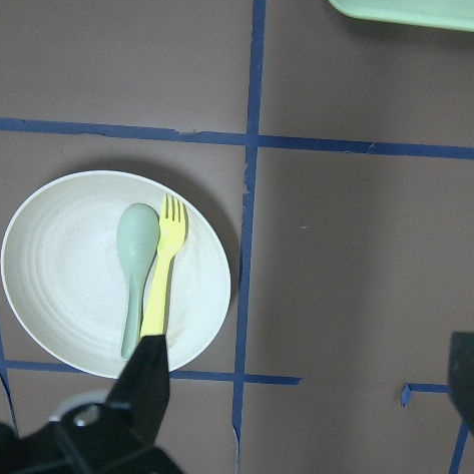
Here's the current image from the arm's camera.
[request] If the gripper is at the image centre, which way, right or left, must it move in the image to reach the mint-green spoon at x=137, y=232?
(A) right
(B) left
[reply] (B) left
[request] After turning this image 90 degrees to the left, is the mint-green spoon at x=137, y=232 in the bottom or top half?
(A) top
(B) bottom
[reply] (B) bottom
